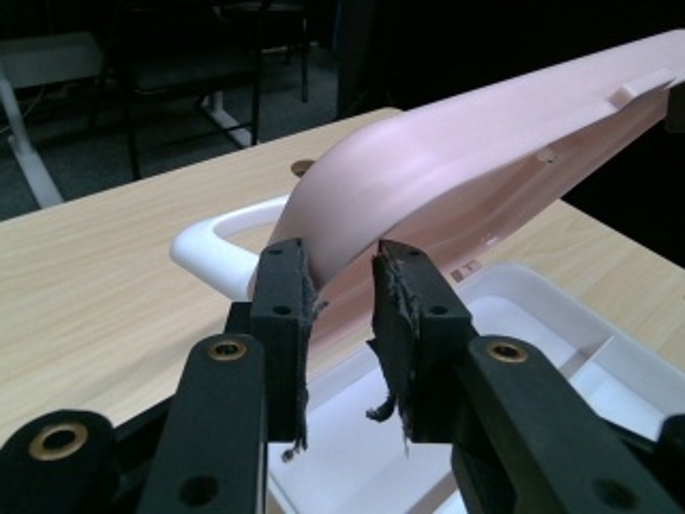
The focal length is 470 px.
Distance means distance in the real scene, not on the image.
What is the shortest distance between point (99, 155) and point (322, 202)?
1775 millimetres

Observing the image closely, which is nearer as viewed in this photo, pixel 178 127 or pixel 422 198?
pixel 422 198

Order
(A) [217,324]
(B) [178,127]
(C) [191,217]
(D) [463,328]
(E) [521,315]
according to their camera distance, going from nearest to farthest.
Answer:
1. (D) [463,328]
2. (E) [521,315]
3. (A) [217,324]
4. (C) [191,217]
5. (B) [178,127]

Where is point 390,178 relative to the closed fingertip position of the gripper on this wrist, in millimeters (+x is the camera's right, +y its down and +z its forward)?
(9, -22, -26)

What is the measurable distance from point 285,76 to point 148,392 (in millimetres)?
2237

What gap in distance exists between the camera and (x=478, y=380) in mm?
67

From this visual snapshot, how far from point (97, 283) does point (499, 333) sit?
0.342 m

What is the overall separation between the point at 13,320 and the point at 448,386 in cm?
41.3

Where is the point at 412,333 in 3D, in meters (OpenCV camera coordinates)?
(0.011, 0.012, 0.077)

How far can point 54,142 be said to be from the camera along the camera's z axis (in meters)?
1.625

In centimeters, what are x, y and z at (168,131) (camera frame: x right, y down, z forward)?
(-68.2, -48.9, 175.7)

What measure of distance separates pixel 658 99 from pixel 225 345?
23.7 centimetres

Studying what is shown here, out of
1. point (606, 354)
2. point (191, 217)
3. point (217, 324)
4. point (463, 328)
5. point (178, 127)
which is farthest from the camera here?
point (178, 127)

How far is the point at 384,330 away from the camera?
91 millimetres

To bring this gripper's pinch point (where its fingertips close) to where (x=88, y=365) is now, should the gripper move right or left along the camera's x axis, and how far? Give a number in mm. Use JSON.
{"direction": "left", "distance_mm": 199}

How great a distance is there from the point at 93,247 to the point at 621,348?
0.444 m

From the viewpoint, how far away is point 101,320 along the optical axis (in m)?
0.381

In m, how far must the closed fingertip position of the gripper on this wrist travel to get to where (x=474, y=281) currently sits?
0.215

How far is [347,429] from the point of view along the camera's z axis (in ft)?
0.791

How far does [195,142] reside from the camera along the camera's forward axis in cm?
172.6

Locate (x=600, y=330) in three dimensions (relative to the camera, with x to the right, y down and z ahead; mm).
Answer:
(153, 44, 291)

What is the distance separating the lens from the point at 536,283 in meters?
0.311

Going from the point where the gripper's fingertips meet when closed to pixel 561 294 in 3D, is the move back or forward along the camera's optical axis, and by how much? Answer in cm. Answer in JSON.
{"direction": "forward", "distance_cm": 18.9}

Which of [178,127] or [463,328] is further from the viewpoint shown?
[178,127]

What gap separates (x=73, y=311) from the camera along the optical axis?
15.05 inches

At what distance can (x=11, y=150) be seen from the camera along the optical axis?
5.066ft
